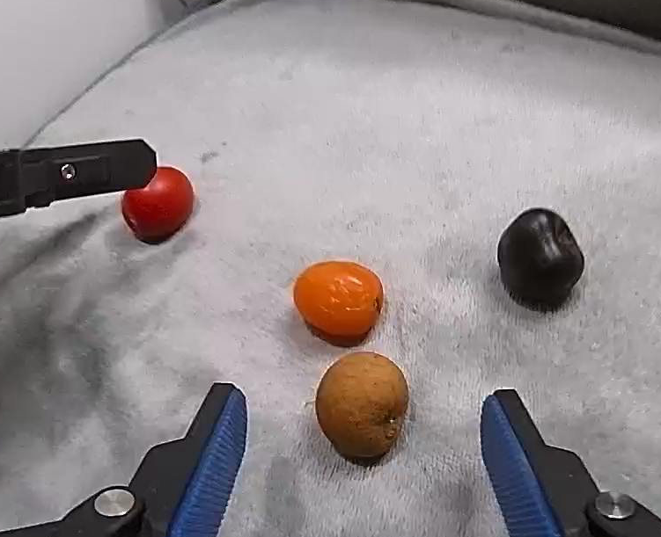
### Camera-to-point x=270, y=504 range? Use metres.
0.14

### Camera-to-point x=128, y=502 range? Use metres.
0.08

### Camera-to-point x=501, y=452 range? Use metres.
0.10

